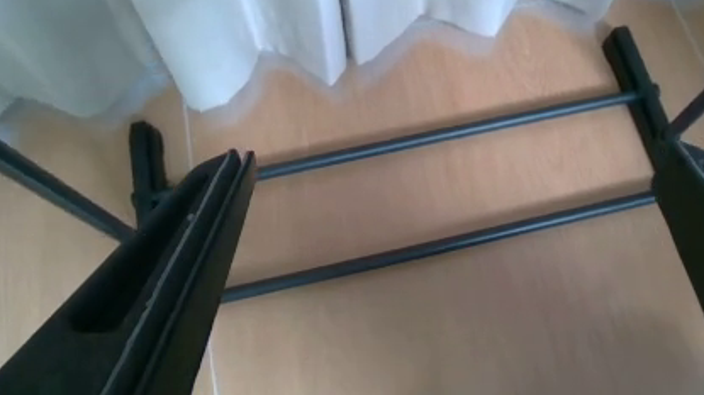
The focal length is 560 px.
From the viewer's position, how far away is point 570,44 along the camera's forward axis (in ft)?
2.901

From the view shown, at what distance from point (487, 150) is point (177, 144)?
1.553 ft

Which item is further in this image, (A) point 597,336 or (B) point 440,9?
(B) point 440,9

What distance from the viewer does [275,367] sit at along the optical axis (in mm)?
744

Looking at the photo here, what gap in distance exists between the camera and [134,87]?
88.7cm

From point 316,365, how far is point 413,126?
377 mm

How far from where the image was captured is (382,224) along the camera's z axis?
801 millimetres

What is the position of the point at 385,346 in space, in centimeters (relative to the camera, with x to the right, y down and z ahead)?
(4.5, 19.7, 73.8)

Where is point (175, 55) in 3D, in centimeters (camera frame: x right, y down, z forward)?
(-22.3, -18.2, 73.1)

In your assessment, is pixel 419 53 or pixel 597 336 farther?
pixel 419 53

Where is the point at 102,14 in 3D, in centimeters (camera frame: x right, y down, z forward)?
(-31.3, -23.2, 73.1)

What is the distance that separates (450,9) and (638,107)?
32.8 centimetres

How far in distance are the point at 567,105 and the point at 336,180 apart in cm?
37.2

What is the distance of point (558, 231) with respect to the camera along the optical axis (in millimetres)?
771

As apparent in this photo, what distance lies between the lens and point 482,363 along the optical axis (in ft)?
2.352

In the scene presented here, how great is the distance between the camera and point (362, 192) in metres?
0.823

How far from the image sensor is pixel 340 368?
0.734 m

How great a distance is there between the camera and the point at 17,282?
0.827m

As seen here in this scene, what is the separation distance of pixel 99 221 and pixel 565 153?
63.2 cm

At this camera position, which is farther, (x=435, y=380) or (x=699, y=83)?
(x=699, y=83)

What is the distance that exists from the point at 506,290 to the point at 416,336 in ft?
0.453
